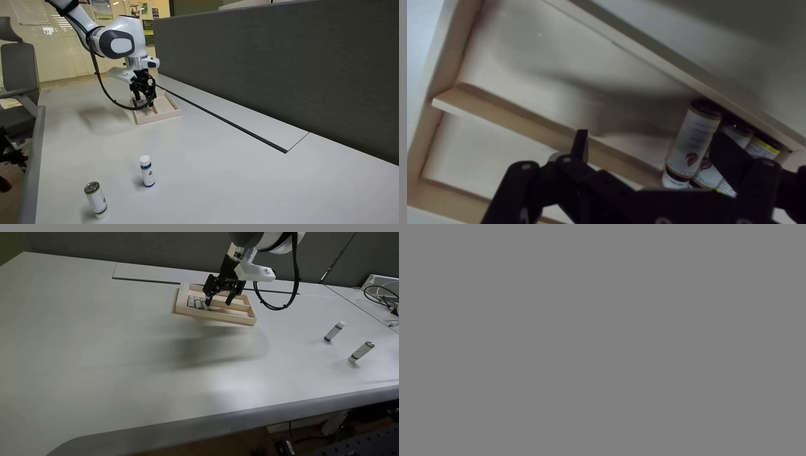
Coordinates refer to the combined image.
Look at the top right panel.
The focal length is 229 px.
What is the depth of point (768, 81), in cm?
17.0
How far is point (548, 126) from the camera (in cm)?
17.1
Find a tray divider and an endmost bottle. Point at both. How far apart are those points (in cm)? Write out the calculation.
Tray divider: pixel (510, 116), depth: about 16.1 cm
Endmost bottle: pixel (694, 140), depth: about 16.8 cm
Gap across the image: about 13.3 cm
Depth gap = 16.8 - 16.1 = 0.7 cm
Distance = sqrt(gap across the image^2 + depth gap^2) = sqrt(13.3^2 + 0.7^2) = 13.3 cm
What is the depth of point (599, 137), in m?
0.18
